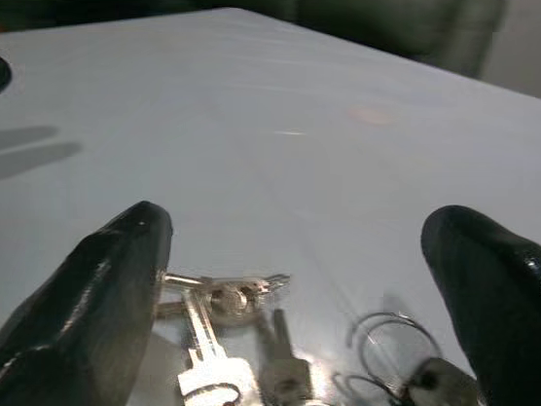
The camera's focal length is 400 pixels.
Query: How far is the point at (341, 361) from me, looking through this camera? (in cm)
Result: Around 14.4 cm.
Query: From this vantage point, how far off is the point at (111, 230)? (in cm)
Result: Around 7.8 cm.
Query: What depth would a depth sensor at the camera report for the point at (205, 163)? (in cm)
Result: Around 25.1 cm.
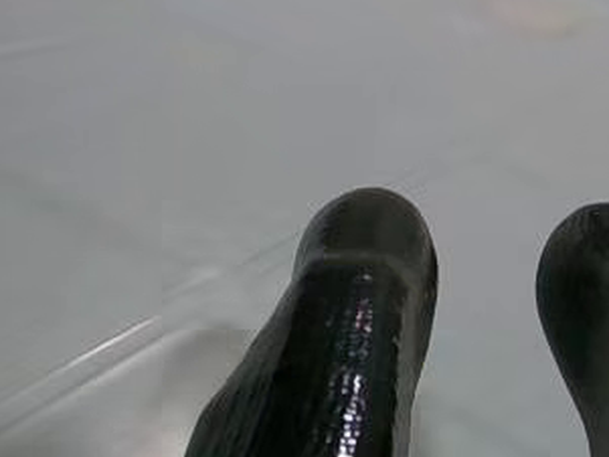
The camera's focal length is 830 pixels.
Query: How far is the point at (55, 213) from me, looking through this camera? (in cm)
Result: Around 19.4 cm.
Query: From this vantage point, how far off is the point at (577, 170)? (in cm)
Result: Around 27.0 cm.
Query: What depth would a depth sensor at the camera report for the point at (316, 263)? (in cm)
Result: Around 7.8 cm.
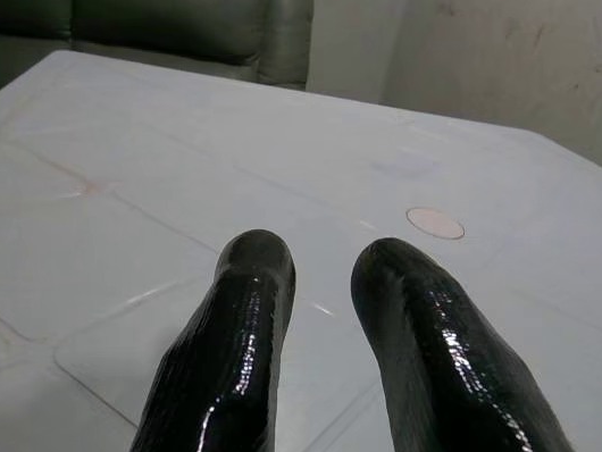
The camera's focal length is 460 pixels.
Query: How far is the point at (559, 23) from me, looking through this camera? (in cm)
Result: Around 90.9 cm.
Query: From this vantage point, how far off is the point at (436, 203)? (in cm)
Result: Around 42.5 cm.
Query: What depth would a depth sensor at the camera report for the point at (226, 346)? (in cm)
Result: Around 6.2 cm.
